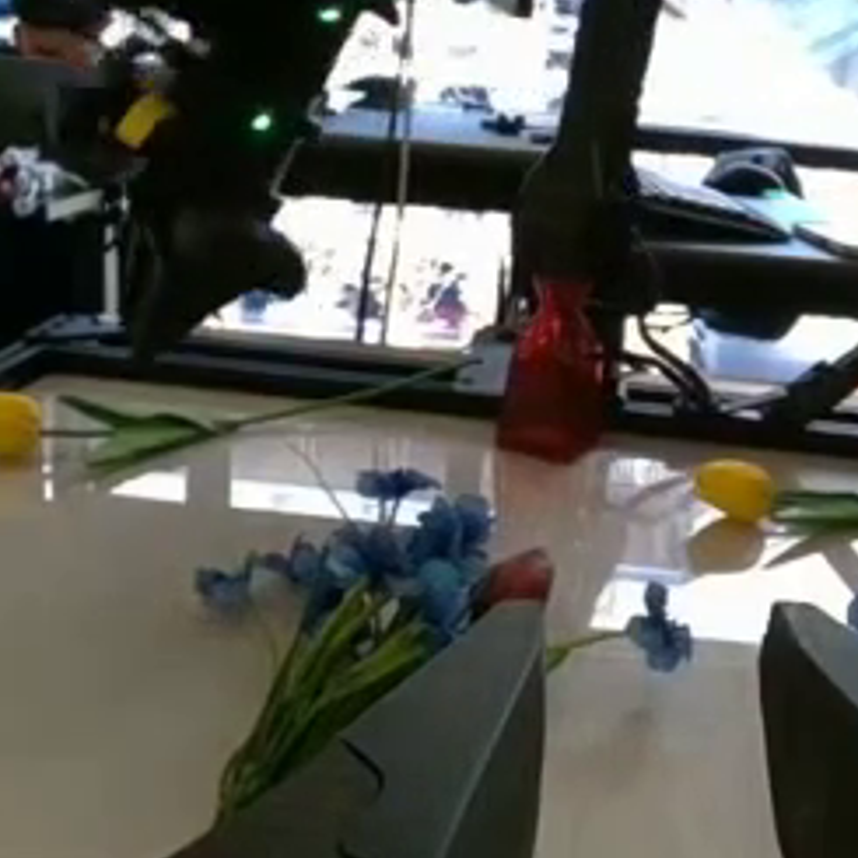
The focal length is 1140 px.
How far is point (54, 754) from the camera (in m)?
0.376
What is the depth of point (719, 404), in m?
0.773
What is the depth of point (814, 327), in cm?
121.2
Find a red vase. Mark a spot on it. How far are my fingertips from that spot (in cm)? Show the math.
Where the fingertips would meet: pixel (662, 647), depth ~ 11.0 cm
Red vase: pixel (551, 407), depth ~ 70.1 cm
Forward = object depth - fingertip depth = 70.1 - 11.0 = 59.1 cm
Right of the fingertips ~ -1.3 cm
Down from the fingertips ~ -4.4 cm
Distance = sqrt(forward**2 + right**2 + down**2) = sqrt(59.1**2 + (-1.3)**2 + (-4.4)**2) = 59.3 cm
